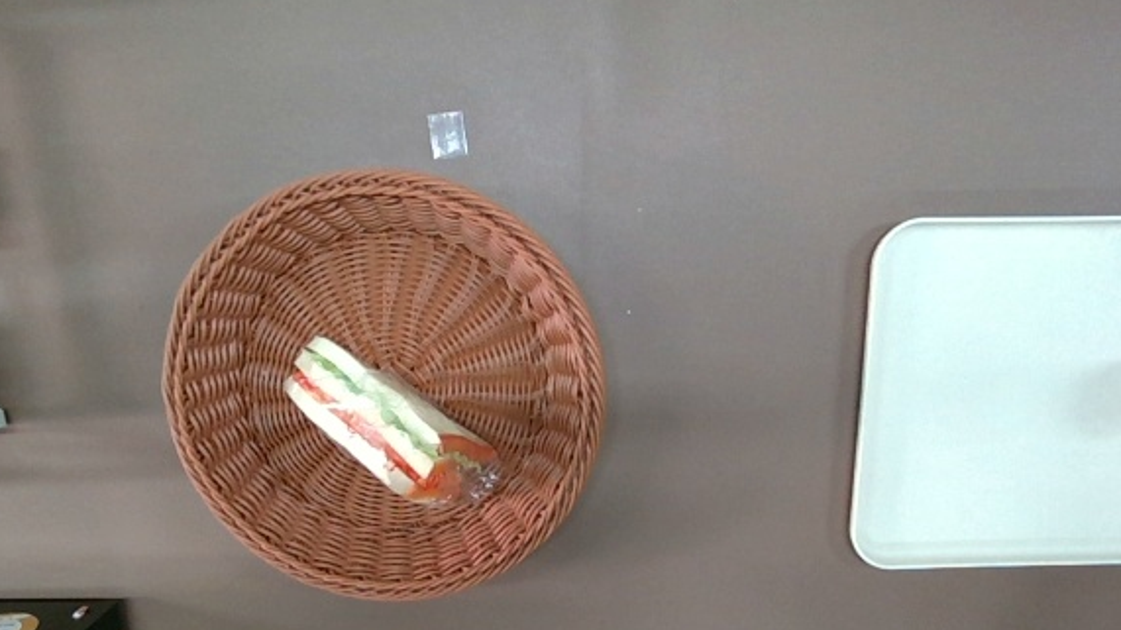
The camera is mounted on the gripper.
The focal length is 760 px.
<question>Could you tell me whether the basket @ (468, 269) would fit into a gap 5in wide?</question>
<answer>no</answer>
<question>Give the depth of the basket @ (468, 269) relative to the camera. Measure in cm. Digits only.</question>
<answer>53.5</answer>
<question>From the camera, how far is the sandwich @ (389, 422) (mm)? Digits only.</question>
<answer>467</answer>
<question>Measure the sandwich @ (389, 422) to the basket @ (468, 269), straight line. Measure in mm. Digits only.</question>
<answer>134</answer>
